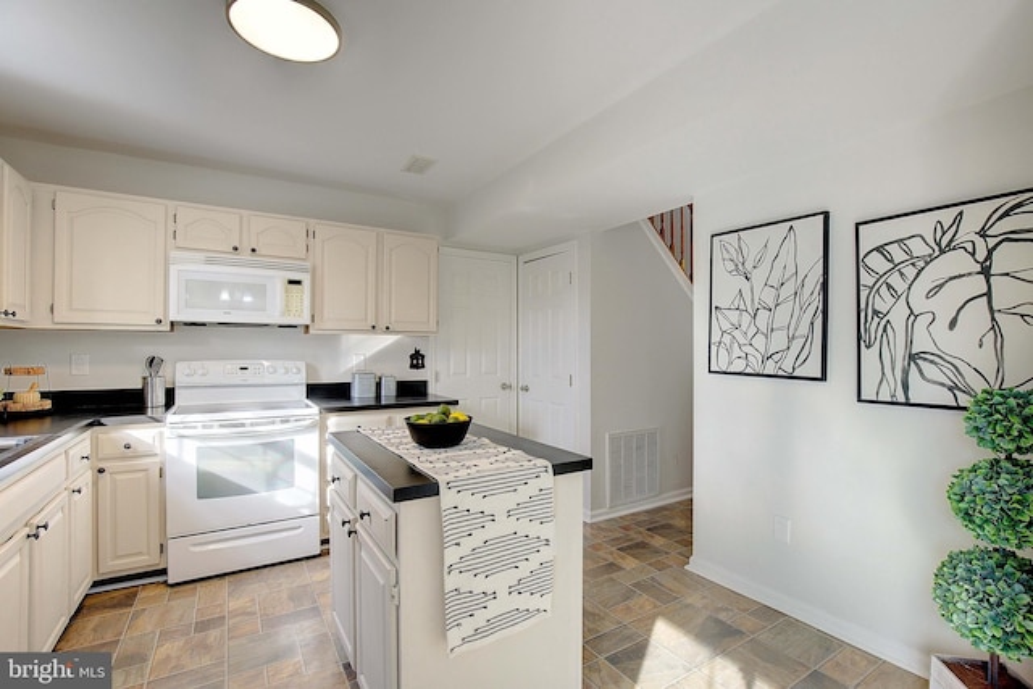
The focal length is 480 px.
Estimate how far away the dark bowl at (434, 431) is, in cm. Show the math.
Edges: (405, 423), (470, 423)
Physical size ~ 24.3 cm
Size in pixels = 470 - 405 = 65 px
Distance = focal length * physical size / size in pixels = 480 * 24.3 / 65 = 179.4 cm
